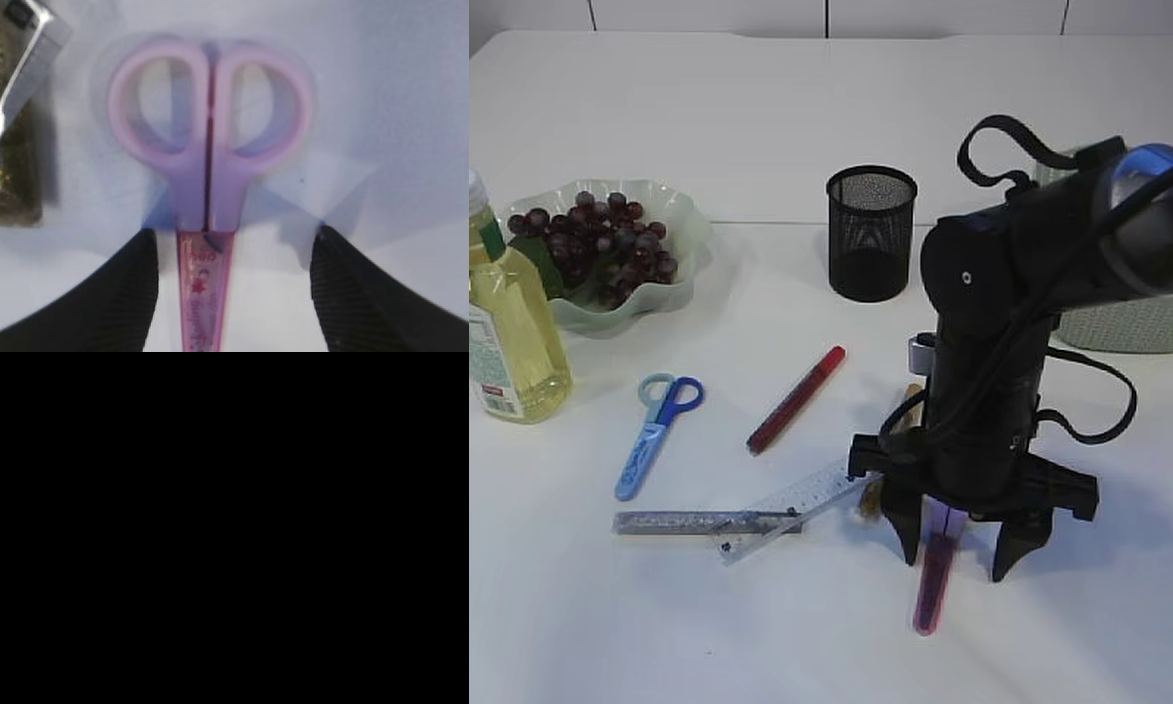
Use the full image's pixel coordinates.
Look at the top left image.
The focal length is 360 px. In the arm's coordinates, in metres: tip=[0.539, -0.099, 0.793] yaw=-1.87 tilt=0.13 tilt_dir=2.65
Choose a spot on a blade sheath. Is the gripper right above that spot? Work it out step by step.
Blade sheath: pixel (207, 286)
Spot straight below the gripper: (232, 237)
Error right in the picture ≈ -0.009 m
Error up in the picture ≈ -0.012 m
Picture right, in the arm's axes = (cos(yaw), sin(yaw)) = (cos(-1.87), sin(-1.87)) = (-0.295, -0.956)
Picture up, in the arm's axes = (-sin(yaw), cos(yaw)) = (0.956, -0.295)
Move = error right * picture right + error up * picture up = -0.009 * (-0.295, -0.956) + (-0.012) * (0.956, -0.295) = (-0.009, 0.012) m
New position = tip + move = (0.539, -0.099) + (-0.009, 0.012) = (0.530, -0.087) m
Distance to move = sqrt((-0.009)^2 + 0.012^2) = 0.015 m
Lined up (within 0.02 m)? 0.015 < 0.02, so yes
